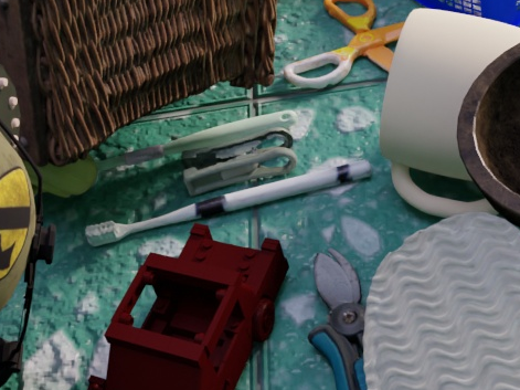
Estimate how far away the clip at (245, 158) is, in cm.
66.2
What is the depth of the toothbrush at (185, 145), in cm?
69.0
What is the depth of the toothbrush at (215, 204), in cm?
64.1
